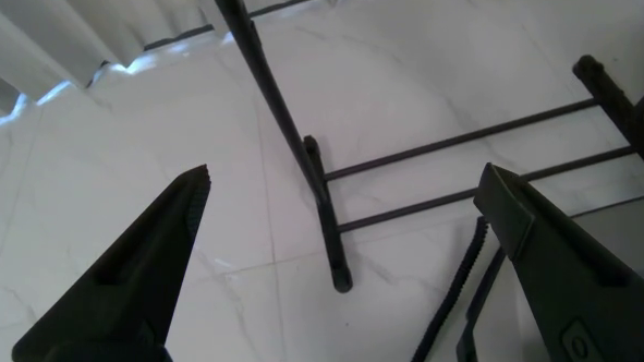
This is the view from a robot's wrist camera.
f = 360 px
<question>Depth reading at the spot at pixel (399, 119)? [mm]</question>
<answer>927</answer>
<question>Work out how far the spot at pixel (219, 58) is from the camera's viewpoint. [mm]</question>
<answer>1165</answer>
<question>What's the z-distance of the spot at pixel (8, 167) from the camera? [mm]</question>
<answer>1091</answer>
<question>Find the distance between the spot at pixel (395, 81) and the camera. [mm]</question>
<answer>989</answer>
<question>Tell me how far into the scene the spot at pixel (44, 41) sits, measured from the camera. [mm]</question>
<answer>1051</answer>
